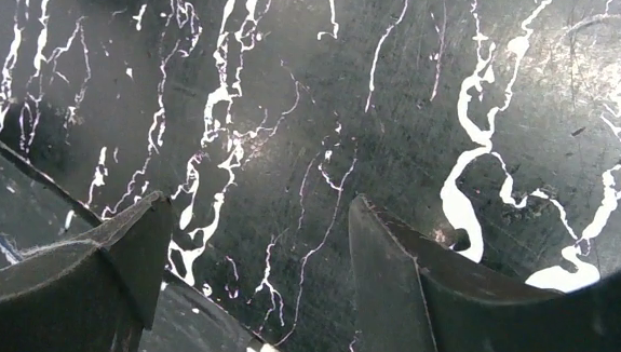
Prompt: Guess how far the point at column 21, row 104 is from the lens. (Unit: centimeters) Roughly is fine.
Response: 34 centimeters.

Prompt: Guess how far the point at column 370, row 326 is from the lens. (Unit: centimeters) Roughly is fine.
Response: 12 centimeters.

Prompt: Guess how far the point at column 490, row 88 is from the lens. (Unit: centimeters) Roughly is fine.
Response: 19 centimeters.

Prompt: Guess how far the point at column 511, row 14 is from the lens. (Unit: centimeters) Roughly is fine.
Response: 19 centimeters.

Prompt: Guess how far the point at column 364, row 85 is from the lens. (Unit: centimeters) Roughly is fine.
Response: 22 centimeters.

